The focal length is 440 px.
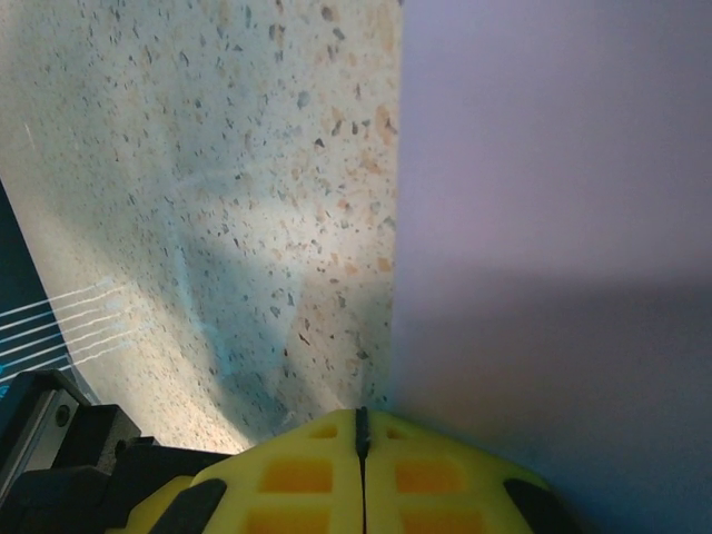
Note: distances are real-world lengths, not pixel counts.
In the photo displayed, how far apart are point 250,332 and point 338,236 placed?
0.189 feet

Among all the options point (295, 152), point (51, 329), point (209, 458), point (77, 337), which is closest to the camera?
point (295, 152)

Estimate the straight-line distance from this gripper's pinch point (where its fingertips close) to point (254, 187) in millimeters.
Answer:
60

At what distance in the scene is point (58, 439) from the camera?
12.1cm

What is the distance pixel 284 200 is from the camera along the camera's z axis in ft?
0.304

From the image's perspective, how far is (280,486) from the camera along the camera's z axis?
70mm

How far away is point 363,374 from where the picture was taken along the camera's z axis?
92 millimetres

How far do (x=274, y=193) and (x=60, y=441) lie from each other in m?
0.097

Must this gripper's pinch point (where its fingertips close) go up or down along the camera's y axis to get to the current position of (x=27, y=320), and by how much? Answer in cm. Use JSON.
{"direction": "down", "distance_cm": 3.7}

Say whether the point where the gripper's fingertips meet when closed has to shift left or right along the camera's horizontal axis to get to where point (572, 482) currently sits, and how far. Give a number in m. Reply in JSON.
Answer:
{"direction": "right", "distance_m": 0.029}

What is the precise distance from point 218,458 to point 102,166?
0.464ft

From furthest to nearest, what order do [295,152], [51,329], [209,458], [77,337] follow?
[51,329] → [77,337] → [209,458] → [295,152]

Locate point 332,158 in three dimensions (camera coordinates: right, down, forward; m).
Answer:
(-0.005, -0.020, 0.077)

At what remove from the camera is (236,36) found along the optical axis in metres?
0.086

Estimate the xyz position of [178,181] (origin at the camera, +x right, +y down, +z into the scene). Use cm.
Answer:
(-5.4, -2.7, 13.1)

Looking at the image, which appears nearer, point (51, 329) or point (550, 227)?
point (550, 227)

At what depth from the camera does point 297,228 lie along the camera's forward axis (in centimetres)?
9.2

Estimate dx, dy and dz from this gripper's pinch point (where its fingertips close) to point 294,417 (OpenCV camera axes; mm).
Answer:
(-20, 7, 32)

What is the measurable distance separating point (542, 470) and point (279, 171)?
0.071m

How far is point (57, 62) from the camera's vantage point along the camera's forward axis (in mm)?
187

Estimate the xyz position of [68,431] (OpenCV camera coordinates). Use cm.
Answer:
(-8.7, 4.8, 12.9)

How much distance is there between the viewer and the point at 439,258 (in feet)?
0.216

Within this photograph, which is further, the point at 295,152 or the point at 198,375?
the point at 198,375

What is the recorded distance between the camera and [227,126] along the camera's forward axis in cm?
10.0

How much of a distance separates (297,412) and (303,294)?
0.041m

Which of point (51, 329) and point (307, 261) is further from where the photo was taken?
point (51, 329)
